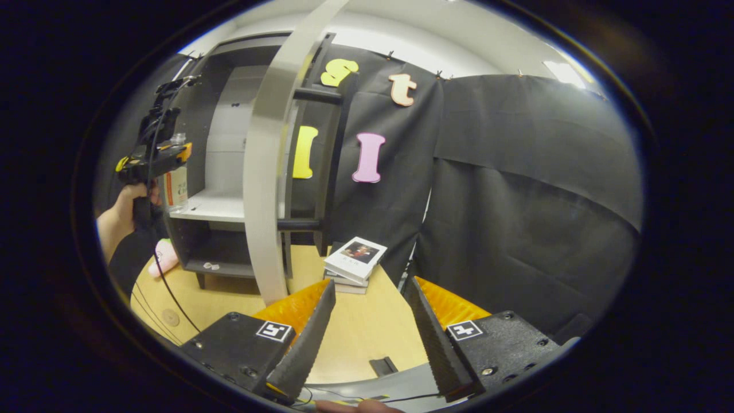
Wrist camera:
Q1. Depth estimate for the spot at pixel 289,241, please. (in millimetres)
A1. 430 mm.

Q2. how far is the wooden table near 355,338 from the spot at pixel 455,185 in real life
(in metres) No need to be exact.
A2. 0.94 m.

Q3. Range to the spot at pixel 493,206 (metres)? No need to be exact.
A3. 0.73 m.

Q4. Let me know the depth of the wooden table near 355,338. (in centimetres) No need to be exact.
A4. 39 cm.

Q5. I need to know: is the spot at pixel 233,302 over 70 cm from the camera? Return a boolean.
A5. False

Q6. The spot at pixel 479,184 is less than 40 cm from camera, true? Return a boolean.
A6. False

